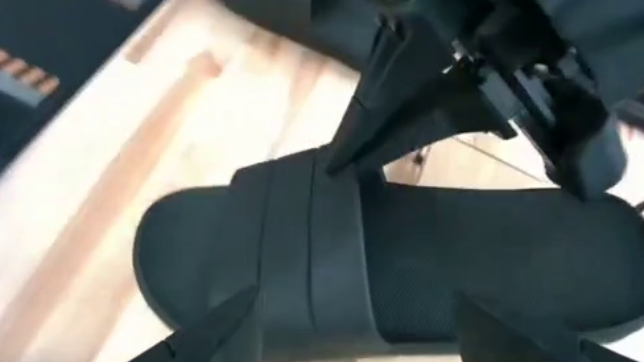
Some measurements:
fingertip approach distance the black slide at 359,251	0.073 m
